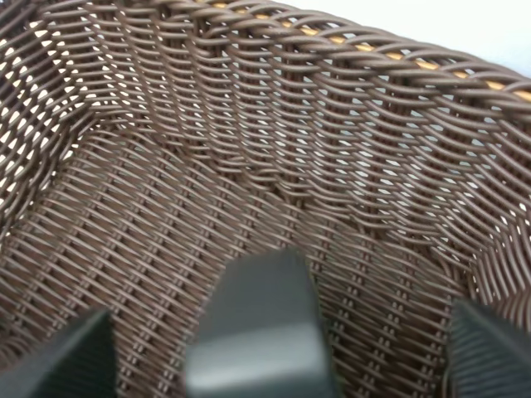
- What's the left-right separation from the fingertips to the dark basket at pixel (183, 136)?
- 5.3 cm to the left
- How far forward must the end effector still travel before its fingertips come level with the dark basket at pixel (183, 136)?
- 19.4 cm
